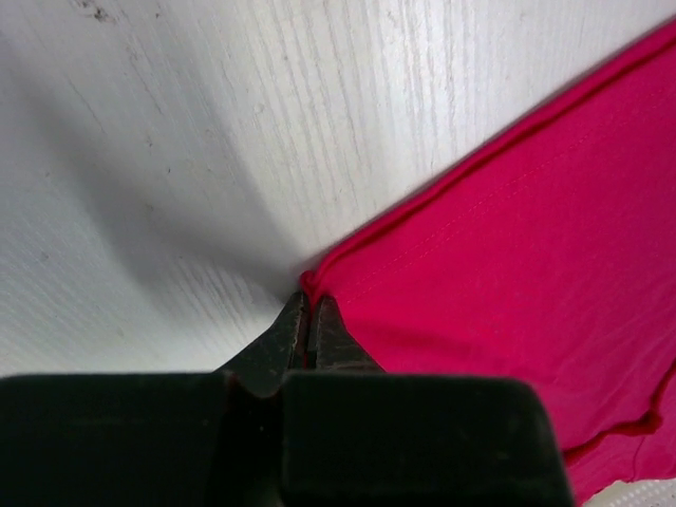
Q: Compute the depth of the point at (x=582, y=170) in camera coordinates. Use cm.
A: around 15 cm
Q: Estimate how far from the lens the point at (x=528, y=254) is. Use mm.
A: around 176 mm
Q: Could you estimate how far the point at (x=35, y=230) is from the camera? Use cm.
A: around 10 cm
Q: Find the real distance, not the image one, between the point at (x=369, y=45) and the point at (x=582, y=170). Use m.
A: around 0.10 m
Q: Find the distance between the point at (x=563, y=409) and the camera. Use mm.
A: around 310 mm
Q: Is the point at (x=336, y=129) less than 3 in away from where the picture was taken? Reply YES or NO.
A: NO
